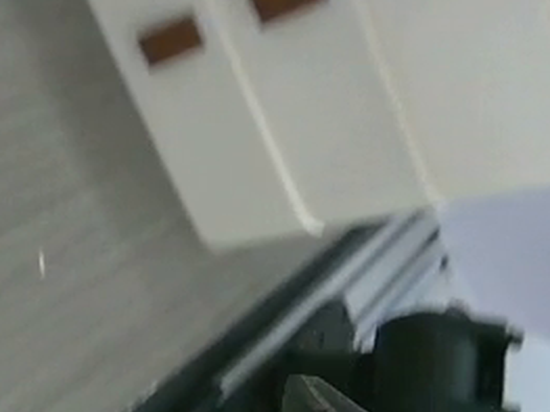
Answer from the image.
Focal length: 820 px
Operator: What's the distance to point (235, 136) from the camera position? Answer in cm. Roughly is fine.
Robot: 47 cm
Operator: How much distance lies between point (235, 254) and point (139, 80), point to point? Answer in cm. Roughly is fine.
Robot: 14 cm
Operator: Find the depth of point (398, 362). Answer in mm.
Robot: 479 mm
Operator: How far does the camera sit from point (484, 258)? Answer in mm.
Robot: 817 mm
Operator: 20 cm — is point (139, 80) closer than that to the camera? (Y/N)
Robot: N
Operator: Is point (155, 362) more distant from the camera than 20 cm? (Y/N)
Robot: Y
